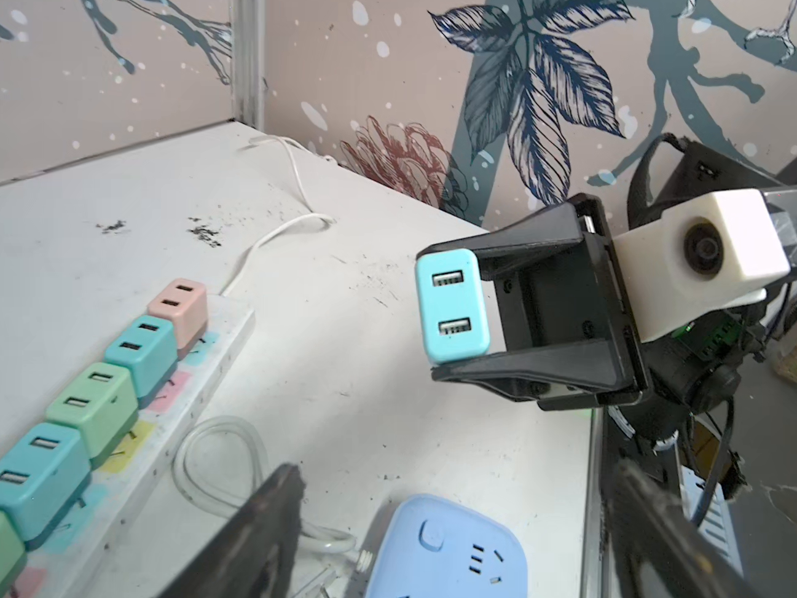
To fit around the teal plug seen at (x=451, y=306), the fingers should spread 2.5 cm.
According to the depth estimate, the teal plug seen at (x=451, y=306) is 16.0 cm from the camera.
